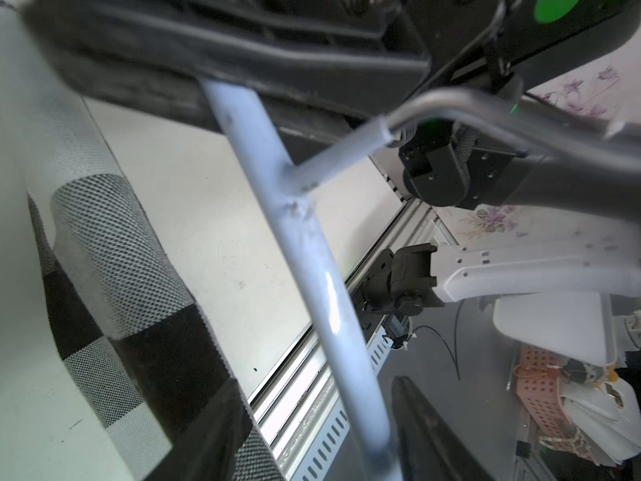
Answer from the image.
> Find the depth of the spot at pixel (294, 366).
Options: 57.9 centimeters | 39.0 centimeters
39.0 centimeters
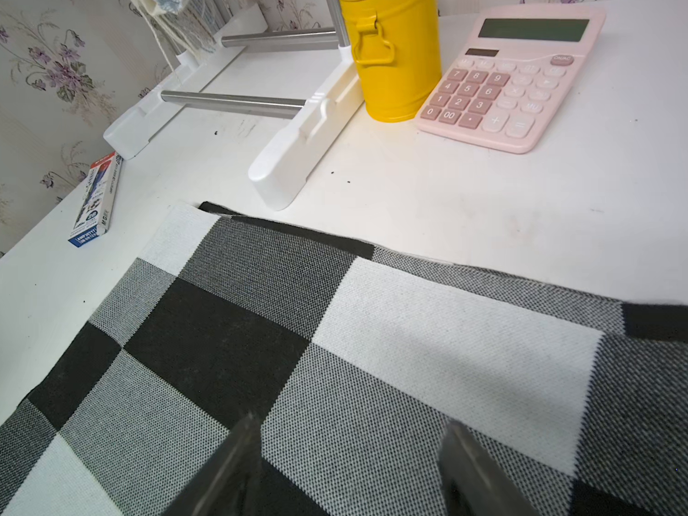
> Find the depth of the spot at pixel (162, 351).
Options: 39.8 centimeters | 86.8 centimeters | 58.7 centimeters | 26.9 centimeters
26.9 centimeters
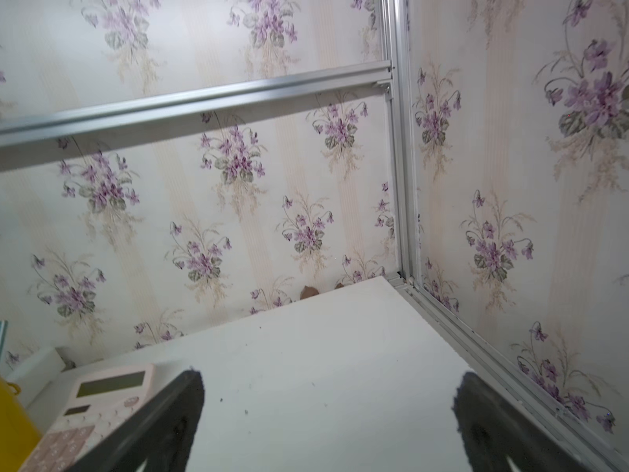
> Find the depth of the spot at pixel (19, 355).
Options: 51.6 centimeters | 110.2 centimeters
51.6 centimeters
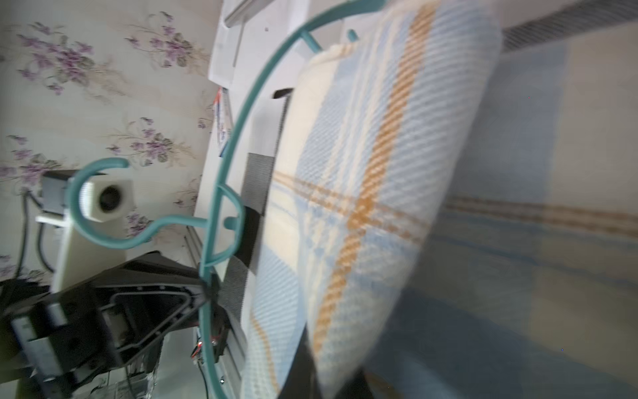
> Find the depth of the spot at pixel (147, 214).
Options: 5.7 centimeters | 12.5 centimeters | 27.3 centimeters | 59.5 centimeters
59.5 centimeters
